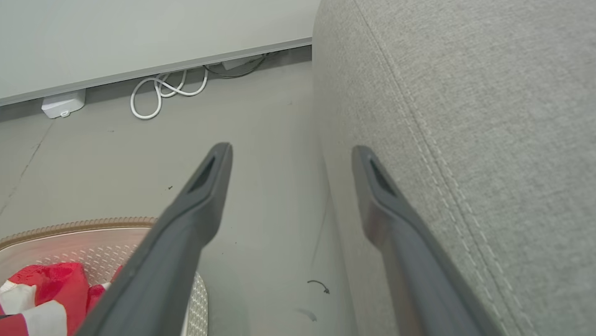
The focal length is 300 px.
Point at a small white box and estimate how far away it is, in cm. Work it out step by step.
Location: (62, 104)
Edges: (42, 110), (84, 101)
Apparent size = sqrt((84 - 42)**2 + (110 - 101)**2) = 43 px
Real size ~ 10.0 cm
Depth = focal length * real size / apparent size = 300 * 10.0 / 43 = 69.8 cm
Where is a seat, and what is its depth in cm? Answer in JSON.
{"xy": [521, 102], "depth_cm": 14.9}
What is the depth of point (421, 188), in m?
0.157
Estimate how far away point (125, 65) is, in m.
0.695
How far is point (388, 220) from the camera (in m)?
0.073
